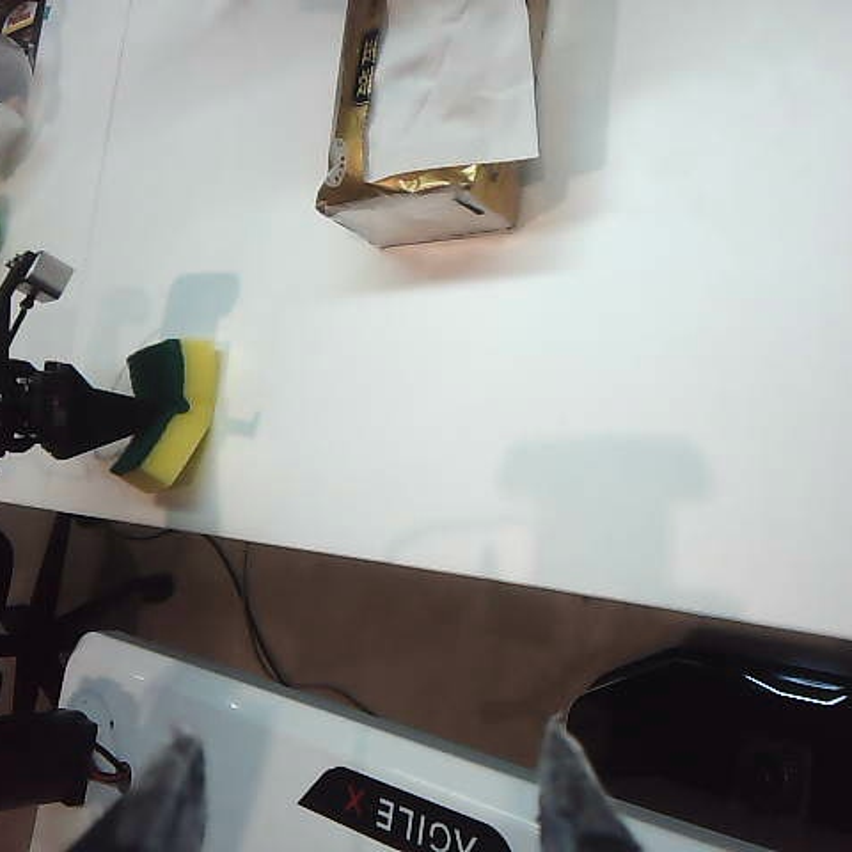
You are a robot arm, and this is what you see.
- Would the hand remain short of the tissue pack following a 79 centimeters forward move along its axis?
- No
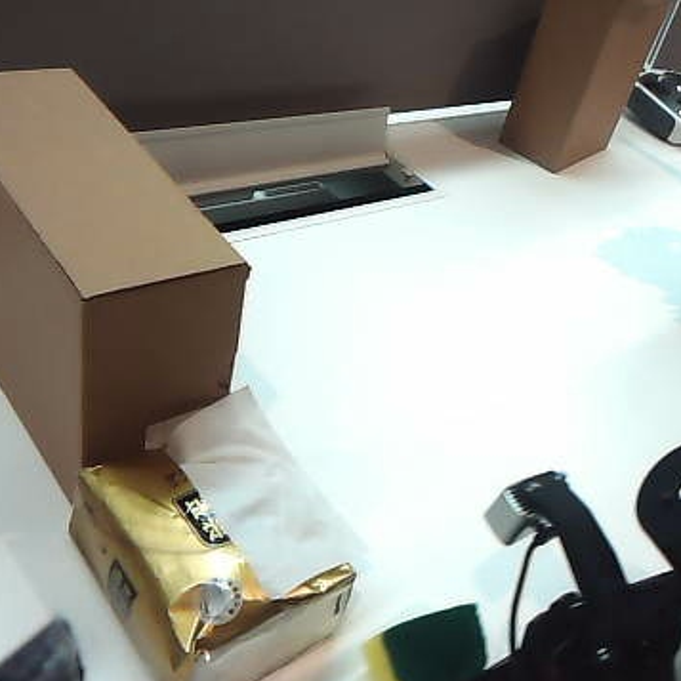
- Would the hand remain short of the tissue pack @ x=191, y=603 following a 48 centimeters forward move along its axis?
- No
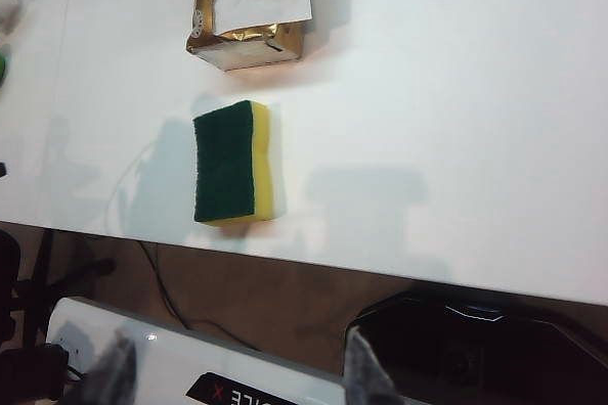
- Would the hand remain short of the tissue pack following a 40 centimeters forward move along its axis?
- No
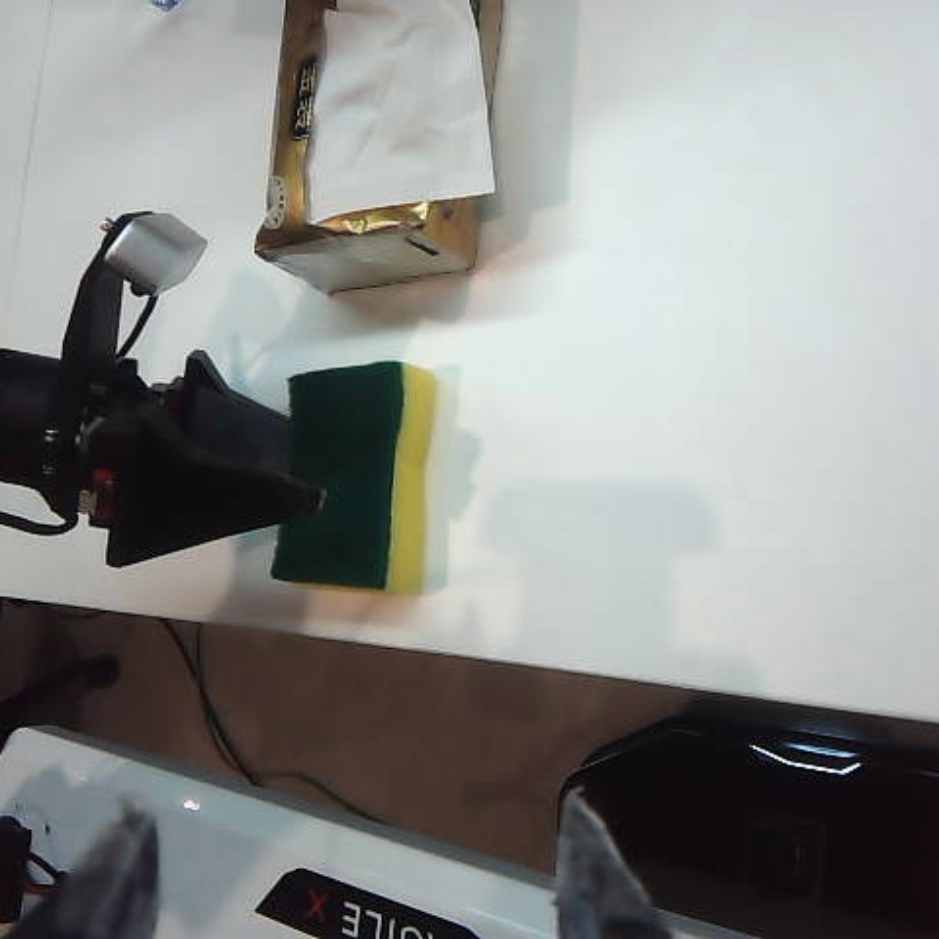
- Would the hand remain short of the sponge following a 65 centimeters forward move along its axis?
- No
